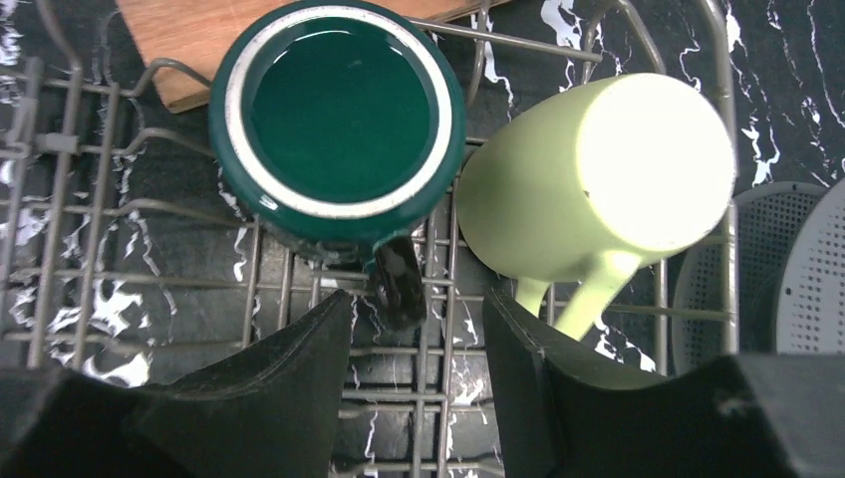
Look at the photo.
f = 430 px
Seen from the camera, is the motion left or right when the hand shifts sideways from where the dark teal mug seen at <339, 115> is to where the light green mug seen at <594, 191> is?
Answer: Right.
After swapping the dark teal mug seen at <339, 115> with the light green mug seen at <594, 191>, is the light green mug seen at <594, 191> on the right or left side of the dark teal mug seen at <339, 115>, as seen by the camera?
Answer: Left.
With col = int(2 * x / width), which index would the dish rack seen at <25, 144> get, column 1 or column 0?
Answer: Column 0.
